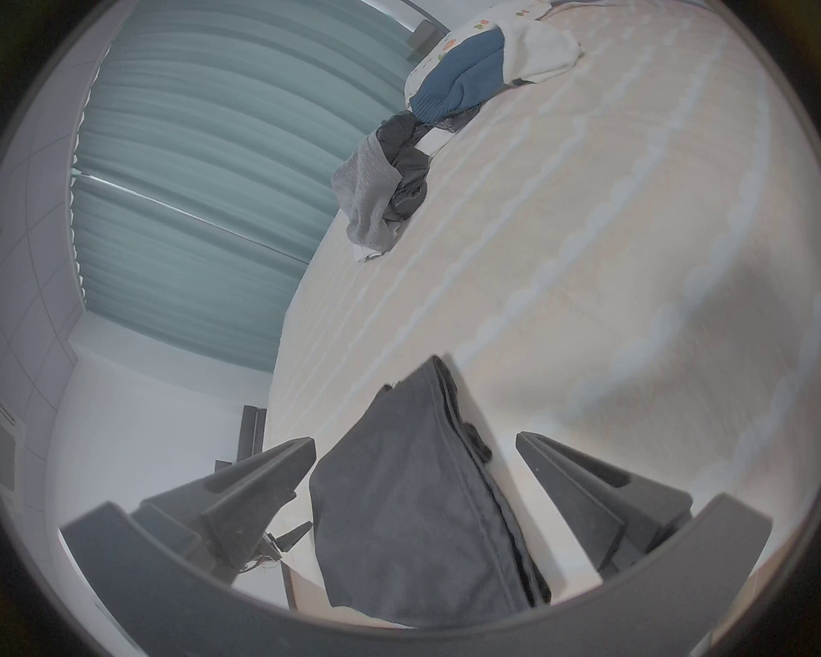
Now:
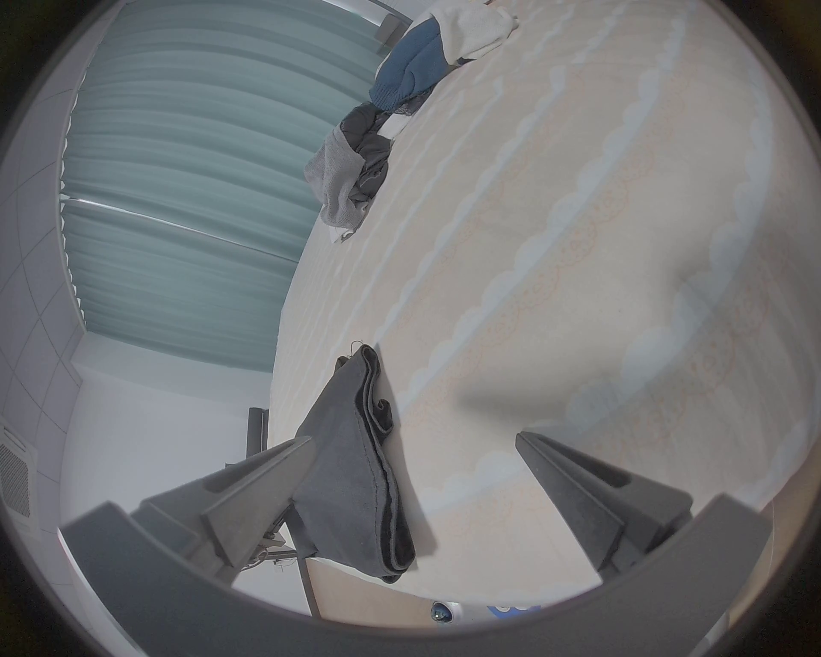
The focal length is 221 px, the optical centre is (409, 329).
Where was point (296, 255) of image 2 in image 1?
[307, 257]
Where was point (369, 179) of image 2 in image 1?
[406, 200]
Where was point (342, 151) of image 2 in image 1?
[378, 163]
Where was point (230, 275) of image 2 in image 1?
[237, 270]
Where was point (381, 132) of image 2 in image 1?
[419, 146]
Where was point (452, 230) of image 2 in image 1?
[527, 299]
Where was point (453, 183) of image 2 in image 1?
[528, 237]
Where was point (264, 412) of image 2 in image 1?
[259, 411]
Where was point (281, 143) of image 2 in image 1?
[301, 141]
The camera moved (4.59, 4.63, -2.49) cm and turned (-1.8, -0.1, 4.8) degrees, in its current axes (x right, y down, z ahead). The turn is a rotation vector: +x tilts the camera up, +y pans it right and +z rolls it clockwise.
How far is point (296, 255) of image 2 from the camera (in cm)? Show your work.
Same point in image 1: (307, 257)
Lens distortion: too large to triangulate
Estimated depth ≈ 155.7 cm
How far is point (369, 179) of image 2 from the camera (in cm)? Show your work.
Same point in image 1: (406, 200)
Lens distortion: too large to triangulate
Estimated depth ≈ 32.3 cm
